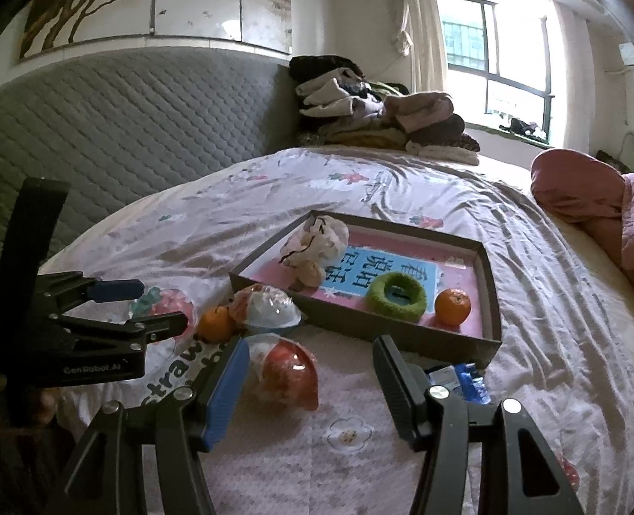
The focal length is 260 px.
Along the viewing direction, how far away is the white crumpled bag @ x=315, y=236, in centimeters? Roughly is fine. 32 cm
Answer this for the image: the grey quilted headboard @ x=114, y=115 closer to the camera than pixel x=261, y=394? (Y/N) N
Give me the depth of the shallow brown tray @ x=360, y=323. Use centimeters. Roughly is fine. 24 cm
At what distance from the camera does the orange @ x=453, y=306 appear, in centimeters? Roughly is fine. 24 cm
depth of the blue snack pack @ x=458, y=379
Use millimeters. 170 mm
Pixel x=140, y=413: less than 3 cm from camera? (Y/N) N
